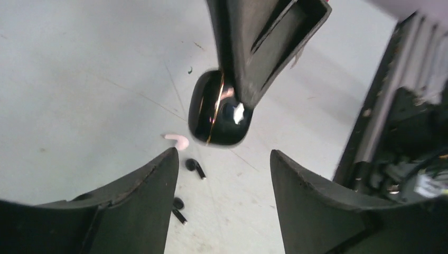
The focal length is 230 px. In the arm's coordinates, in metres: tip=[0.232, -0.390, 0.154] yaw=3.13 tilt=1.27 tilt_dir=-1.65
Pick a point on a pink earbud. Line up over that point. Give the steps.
Pink earbud: at (179, 139)
Where the gripper would land: (199, 184)
Error right in the picture ≈ -0.028 m
Error up in the picture ≈ 0.052 m
Picture right, in the arm's axes = (cos(yaw), sin(yaw)) = (cos(3.13), sin(3.13)) = (-1.000, 0.012)
Picture up, in the arm's axes = (-sin(yaw), cos(yaw)) = (-0.012, -1.000)
Move = error right × picture right + error up × picture up = -0.028 × (-1.000, 0.012) + 0.052 × (-0.012, -1.000) = (0.027, -0.052) m
Goal = tip + move = (0.232, -0.390) + (0.027, -0.052) = (0.259, -0.442) m
Distance to move = √(0.027² + (-0.052)²) = 0.059 m
Lined up before the move (within 0.02 m)? 0.059 ≥ 0.02, so no
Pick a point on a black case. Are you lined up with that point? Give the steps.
Black case: at (216, 114)
Where the gripper would land: (199, 184)
Error right in the picture ≈ -0.006 m, ignoring height (the point only appears right of the landing spot because of the viewpoint)
Error up in the picture ≈ 0.023 m
Picture right, in the arm's axes = (cos(yaw), sin(yaw)) = (cos(3.13), sin(3.13)) = (-1.000, 0.012)
Picture up, in the arm's axes = (-sin(yaw), cos(yaw)) = (-0.012, -1.000)
Move = error right × picture right + error up × picture up = -0.006 × (-1.000, 0.012) + 0.023 × (-0.012, -1.000) = (0.006, -0.023) m
Goal = tip + move = (0.232, -0.390) + (0.006, -0.023) = (0.238, -0.413) m
Distance to move = √(0.006² + (-0.023)²) = 0.024 m
Lined up (within 0.02 m)? 0.024 ≥ 0.02, so no
